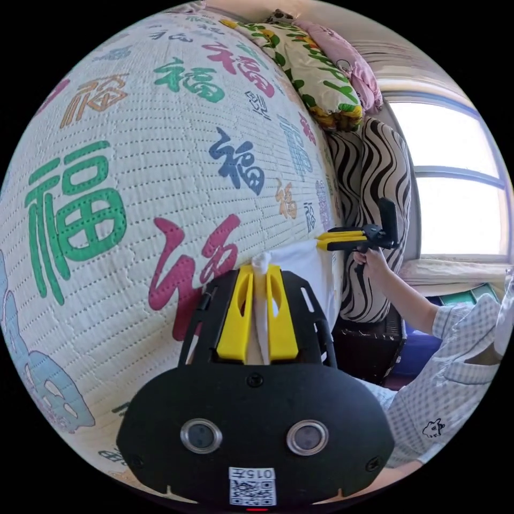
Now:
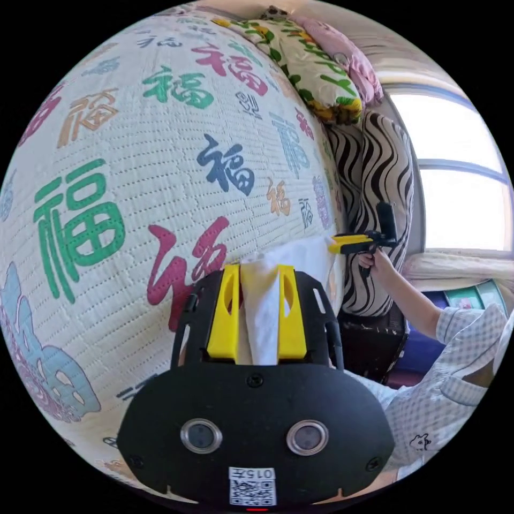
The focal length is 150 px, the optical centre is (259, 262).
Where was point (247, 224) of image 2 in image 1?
[257, 225]
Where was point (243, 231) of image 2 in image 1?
[253, 231]
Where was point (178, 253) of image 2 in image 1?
[185, 251]
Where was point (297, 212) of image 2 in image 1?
[302, 216]
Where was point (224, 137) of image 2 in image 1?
[236, 133]
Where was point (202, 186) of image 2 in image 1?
[213, 180]
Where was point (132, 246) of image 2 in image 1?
[134, 240]
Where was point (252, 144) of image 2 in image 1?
[262, 143]
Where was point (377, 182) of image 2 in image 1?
[376, 189]
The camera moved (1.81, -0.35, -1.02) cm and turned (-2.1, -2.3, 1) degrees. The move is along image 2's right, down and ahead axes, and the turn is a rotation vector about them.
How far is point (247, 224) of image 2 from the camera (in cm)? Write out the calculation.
Match in image 1: (257, 225)
Lens distortion: small
Corrected for the turn = (257, 225) rotated by (2.1, 2.3, -1) degrees = (262, 219)
Parallax in x = 262 - 247 = 15 px
Pixels from centre = 262 - 259 = 3 px
Depth = (focal length * move right - pixels from centre * move ahead) / parallax = (150 * 1.81 - 3 * (-1.02)) / 15 = (271.5 - (-3.06)) / 15 = 274.56 / 15 = 18.3 cm
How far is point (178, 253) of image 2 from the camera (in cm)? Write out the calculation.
Match in image 1: (185, 251)
Lens distortion: too large to triangulate
Depth ≈ 11.8 cm
